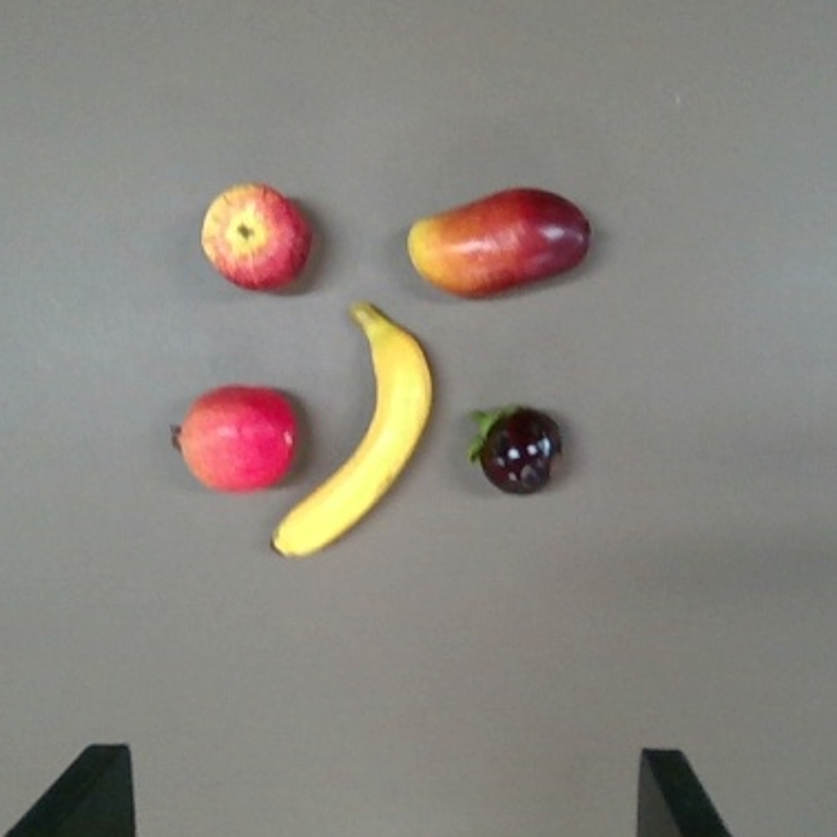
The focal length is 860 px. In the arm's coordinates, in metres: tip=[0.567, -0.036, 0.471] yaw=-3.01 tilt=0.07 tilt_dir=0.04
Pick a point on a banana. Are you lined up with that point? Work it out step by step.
Banana: at (350, 492)
Going straight down, the gripper lands at: (473, 499)
Offset right in the image ≈ -0.084 m
Offset up in the image ≈ 0.010 m
Image right, in the arm's axes = (cos(yaw), sin(yaw)) = (cos(-3.01), sin(-3.01)) = (-0.991, -0.131)
Image up, in the arm's axes = (-sin(yaw), cos(yaw)) = (0.131, -0.991)
Move = offset right × image right + offset up × image up = -0.084 × (-0.991, -0.131) + 0.010 × (0.131, -0.991) = (0.085, 0.001) m
Goal = tip + move = (0.567, -0.036) + (0.085, 0.001) = (0.652, -0.035) m
Distance to move = √(0.085² + 0.001²) = 0.085 m
Lined up (within 0.02 m)? 0.085 ≥ 0.02, so no
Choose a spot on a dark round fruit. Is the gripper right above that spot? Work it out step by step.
Dark round fruit: at (517, 452)
Going straight down, the gripper lands at: (473, 499)
Offset right in the image ≈ 0.032 m
Offset up in the image ≈ 0.037 m
Image right, in the arm's axes = (cos(yaw), sin(yaw)) = (cos(-3.01), sin(-3.01)) = (-0.991, -0.131)
Image up, in the arm's axes = (-sin(yaw), cos(yaw)) = (0.131, -0.991)
Move = offset right × image right + offset up × image up = 0.032 × (-0.991, -0.131) + 0.037 × (0.131, -0.991) = (-0.027, -0.041) m
Goal = tip + move = (0.567, -0.036) + (-0.027, -0.041) = (0.540, -0.077) m
Distance to move = √((-0.027)² + (-0.041)²) = 0.049 m
Lined up (within 0.02 m)? 0.049 ≥ 0.02, so no
